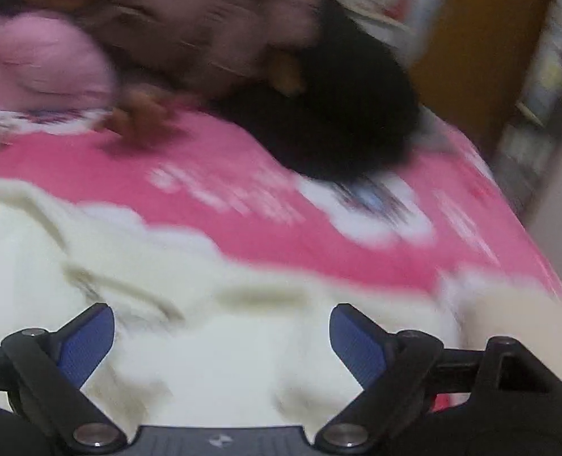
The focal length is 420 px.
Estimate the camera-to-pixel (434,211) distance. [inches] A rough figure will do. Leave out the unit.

29

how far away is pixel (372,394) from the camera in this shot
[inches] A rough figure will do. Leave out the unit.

3

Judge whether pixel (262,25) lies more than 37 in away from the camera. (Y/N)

N.

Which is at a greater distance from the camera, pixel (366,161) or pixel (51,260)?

pixel (366,161)

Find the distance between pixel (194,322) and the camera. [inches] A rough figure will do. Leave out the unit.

15

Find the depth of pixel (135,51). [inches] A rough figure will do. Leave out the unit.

27

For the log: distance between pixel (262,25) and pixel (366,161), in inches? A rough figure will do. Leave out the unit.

12

